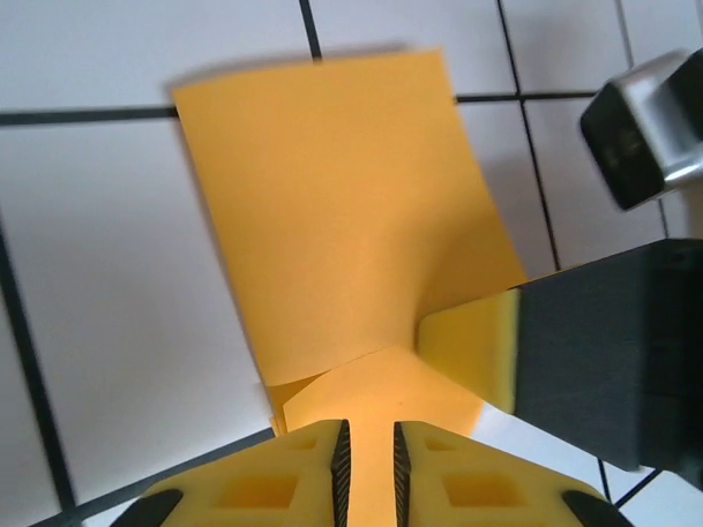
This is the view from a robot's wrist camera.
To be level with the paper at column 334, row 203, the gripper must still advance 7.6 cm.
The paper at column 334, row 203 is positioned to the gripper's left.
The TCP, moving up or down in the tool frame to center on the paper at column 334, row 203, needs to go 2.6 cm up.
